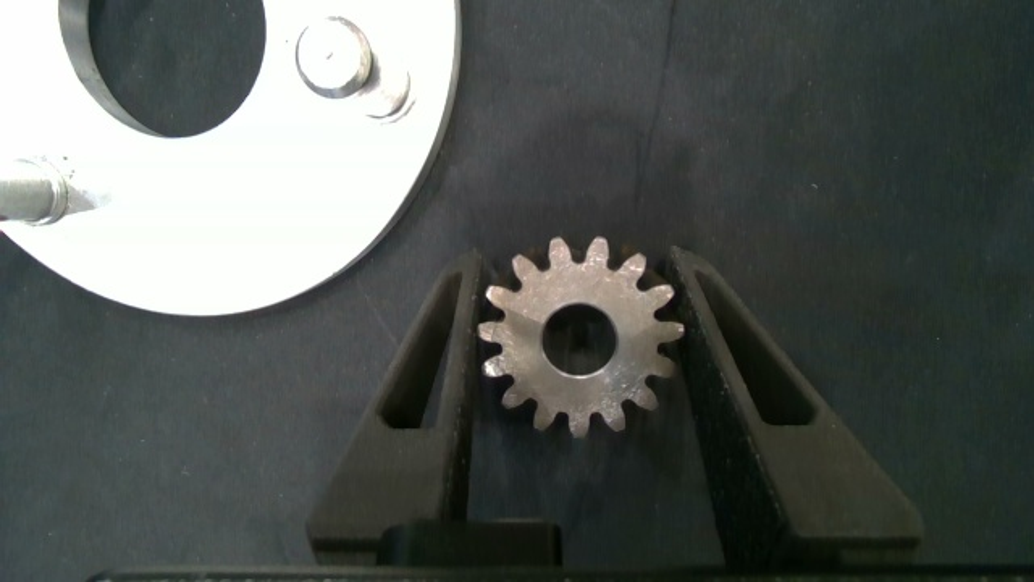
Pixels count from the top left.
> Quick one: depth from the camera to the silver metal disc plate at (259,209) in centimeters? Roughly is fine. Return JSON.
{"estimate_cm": 13}
